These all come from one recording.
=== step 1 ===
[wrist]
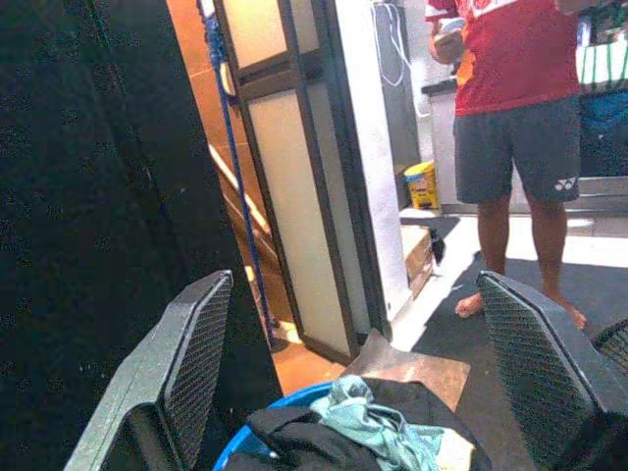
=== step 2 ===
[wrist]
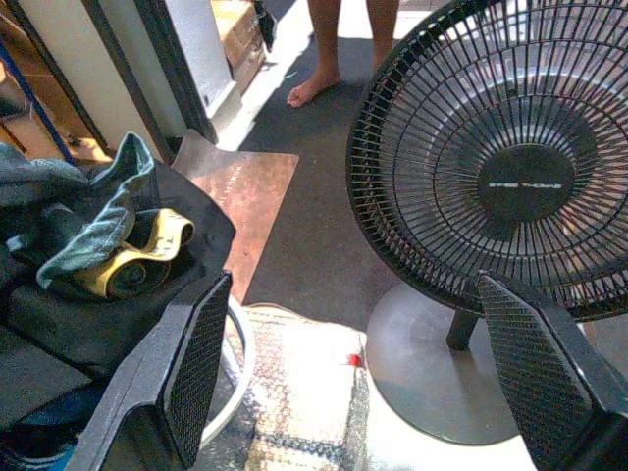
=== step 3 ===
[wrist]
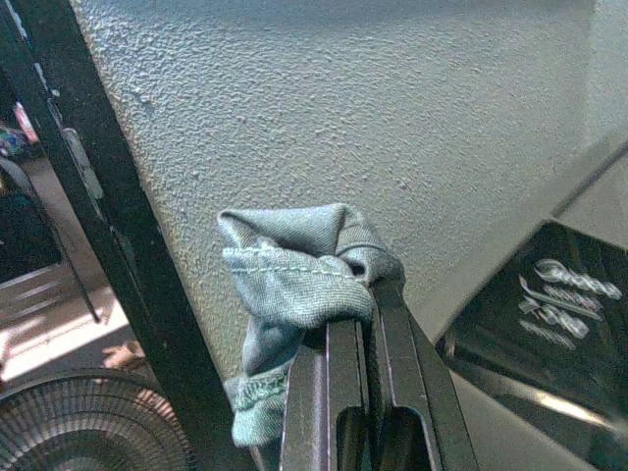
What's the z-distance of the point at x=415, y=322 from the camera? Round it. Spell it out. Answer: eight centimetres
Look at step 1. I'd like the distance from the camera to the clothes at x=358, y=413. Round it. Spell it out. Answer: thirty-eight centimetres
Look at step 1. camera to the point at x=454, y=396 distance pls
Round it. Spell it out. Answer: one hundred eleven centimetres
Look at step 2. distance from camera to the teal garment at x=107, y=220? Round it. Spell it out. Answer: twenty-two centimetres
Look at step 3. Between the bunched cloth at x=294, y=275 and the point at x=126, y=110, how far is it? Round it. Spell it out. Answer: fifteen centimetres
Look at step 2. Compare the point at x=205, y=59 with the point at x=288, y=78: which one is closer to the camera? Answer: the point at x=205, y=59
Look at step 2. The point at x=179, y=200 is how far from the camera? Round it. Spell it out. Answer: thirty centimetres
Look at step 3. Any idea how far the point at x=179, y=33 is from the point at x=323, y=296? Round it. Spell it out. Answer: eighteen centimetres
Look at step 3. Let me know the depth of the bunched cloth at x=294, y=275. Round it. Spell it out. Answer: nine centimetres
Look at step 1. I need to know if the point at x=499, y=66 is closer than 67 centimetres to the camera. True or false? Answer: false
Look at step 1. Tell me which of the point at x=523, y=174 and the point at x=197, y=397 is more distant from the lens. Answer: the point at x=523, y=174
